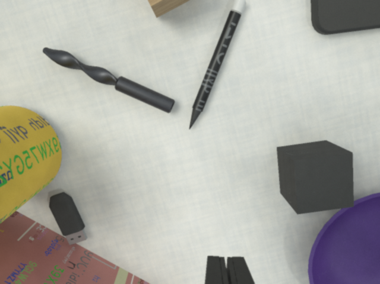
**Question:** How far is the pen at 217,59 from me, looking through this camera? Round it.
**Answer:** 20cm

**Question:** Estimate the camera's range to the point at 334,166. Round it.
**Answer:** 19cm

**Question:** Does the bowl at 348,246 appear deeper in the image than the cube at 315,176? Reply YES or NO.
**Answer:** YES

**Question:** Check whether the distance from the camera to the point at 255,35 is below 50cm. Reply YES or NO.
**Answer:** YES

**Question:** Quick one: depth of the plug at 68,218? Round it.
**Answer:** 23cm

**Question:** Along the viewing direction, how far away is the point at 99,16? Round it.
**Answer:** 20cm

